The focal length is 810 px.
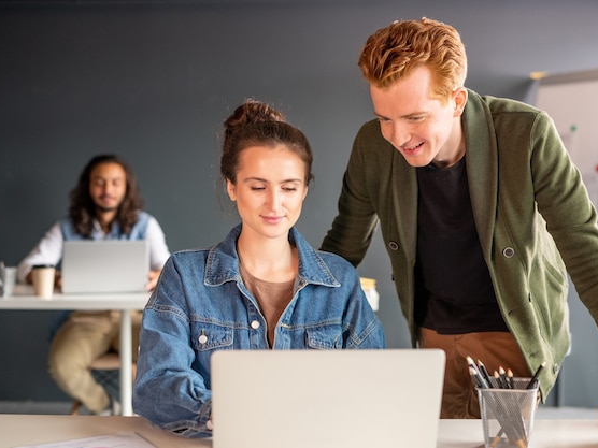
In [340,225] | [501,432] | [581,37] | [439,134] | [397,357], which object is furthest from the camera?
[581,37]

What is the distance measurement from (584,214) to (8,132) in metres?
3.90

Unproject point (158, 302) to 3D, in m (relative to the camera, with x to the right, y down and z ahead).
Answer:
(-0.28, 0.15, 1.58)

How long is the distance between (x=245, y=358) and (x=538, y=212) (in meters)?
0.93

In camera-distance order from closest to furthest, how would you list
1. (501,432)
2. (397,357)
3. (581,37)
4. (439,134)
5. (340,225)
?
(397,357), (501,432), (439,134), (340,225), (581,37)

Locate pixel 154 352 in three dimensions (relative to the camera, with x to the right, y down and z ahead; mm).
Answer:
(-267, 239, 1492)

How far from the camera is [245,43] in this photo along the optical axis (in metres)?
4.74

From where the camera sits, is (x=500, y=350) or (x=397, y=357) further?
(x=500, y=350)

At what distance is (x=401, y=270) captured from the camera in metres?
1.90

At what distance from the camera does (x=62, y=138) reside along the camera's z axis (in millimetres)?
4747

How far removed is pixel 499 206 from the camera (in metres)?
1.74

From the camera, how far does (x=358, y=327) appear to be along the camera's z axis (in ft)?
5.46

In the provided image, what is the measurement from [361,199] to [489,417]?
75cm

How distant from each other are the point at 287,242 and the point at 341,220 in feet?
0.90

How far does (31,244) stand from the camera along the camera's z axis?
474cm

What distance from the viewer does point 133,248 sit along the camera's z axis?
3.33 m

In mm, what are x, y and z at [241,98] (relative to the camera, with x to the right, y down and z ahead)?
(-339, -741, 4758)

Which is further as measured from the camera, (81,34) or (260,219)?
(81,34)

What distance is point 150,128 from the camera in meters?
4.76

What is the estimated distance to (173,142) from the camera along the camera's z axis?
15.6ft

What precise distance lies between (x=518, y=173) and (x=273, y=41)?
3.24m

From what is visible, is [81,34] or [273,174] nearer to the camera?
[273,174]

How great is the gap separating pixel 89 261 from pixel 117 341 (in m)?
0.74
